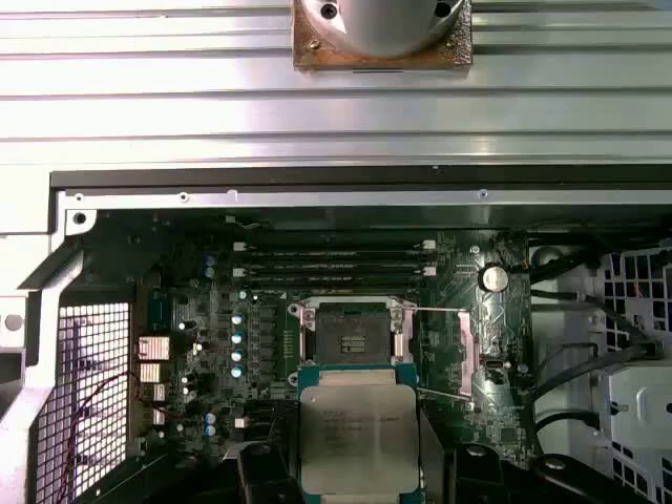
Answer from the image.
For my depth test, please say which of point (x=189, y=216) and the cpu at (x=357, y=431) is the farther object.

That's point (x=189, y=216).

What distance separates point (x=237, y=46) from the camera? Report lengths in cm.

The depth is 36.8 centimetres.

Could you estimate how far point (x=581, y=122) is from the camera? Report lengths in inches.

The depth is 14.0 inches.

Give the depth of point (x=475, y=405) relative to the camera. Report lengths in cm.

Close to 32.7 centimetres.

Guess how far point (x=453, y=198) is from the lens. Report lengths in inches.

Point (x=453, y=198) sits about 7.5 inches away.

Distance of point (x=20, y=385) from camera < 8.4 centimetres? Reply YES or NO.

NO

